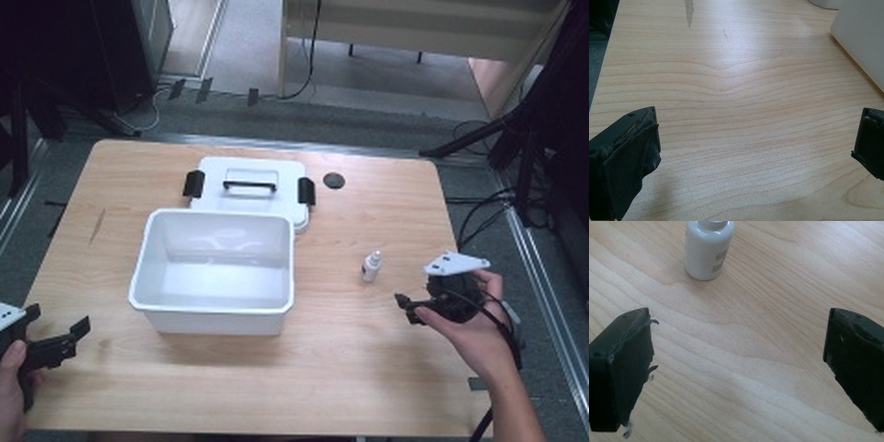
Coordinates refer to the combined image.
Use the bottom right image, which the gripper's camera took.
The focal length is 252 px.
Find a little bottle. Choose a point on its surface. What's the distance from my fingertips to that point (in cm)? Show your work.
Where the fingertips would meet: pixel (738, 324), depth ≈ 11.2 cm
Little bottle: pixel (709, 235), depth ≈ 15.1 cm
Forward = object depth - fingertip depth = 15.1 - 11.2 = 3.9 cm
Right of the fingertips ≈ -1.4 cm
Down from the fingertips ≈ -5.1 cm
Straight-line distance = √(forward² + right² + down²) = √(3.9² + (-1.4)² + (-5.1)²) = 6.6 cm
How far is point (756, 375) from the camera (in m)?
0.174
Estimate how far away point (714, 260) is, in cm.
17.2
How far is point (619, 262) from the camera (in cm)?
19.2
